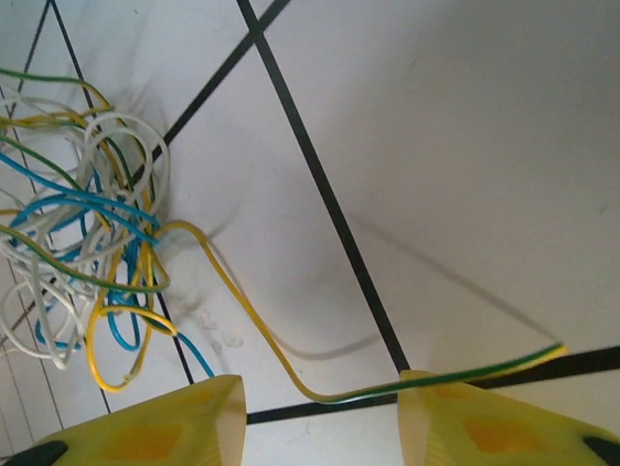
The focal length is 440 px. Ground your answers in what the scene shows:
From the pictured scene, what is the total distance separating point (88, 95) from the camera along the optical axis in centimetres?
18.8

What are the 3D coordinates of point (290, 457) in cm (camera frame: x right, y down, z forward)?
(-0.6, 7.1, 13.7)

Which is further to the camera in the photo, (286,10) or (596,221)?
(286,10)

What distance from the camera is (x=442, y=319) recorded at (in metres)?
0.094

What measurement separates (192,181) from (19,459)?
9.9 cm

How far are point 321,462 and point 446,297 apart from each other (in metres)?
0.069

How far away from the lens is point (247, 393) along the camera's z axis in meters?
0.147

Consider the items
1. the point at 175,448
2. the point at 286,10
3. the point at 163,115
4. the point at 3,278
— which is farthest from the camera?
the point at 3,278

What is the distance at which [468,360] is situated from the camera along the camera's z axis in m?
0.091

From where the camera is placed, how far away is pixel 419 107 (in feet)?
0.294

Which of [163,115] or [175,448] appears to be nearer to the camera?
[175,448]

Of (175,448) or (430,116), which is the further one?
(430,116)

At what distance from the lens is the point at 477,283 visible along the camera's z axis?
0.088 m

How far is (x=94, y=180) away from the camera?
0.164 meters

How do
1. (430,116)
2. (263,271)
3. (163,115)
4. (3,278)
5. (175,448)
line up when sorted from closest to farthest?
(175,448) < (430,116) < (263,271) < (163,115) < (3,278)

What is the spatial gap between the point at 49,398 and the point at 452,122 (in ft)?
1.133

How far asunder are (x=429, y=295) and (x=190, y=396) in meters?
0.053

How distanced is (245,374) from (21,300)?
257 mm

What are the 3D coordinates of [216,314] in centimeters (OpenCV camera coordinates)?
(-3.2, 2.8, 15.0)

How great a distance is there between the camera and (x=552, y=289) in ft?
0.257

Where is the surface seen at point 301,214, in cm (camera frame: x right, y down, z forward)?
(-0.2, -0.5, 11.7)

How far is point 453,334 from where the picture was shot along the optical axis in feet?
0.304

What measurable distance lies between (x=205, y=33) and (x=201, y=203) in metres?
0.052
